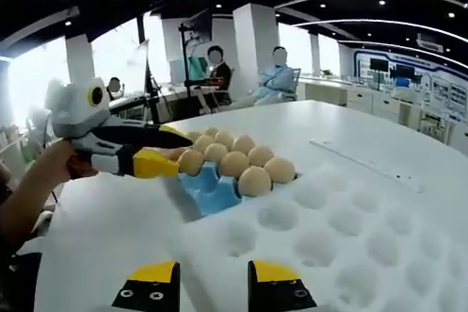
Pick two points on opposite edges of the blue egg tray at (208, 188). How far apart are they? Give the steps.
Real size ≈ 5.7 cm
Opposite edges: (192, 197), (232, 178)
Size in pixels = sqrt((232 - 192)^2 + (197 - 178)^2) = 44 px
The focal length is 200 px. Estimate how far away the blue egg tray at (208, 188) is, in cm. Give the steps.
Depth = focal length * real size / size in pixels = 200 * 5.7 / 44 = 25.9 cm
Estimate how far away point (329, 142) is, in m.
0.428
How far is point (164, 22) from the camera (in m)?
3.728
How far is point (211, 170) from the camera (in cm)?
28.1
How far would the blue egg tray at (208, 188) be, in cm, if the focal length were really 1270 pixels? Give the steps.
Depth = focal length * real size / size in pixels = 1270 * 5.7 / 44 = 164.5 cm
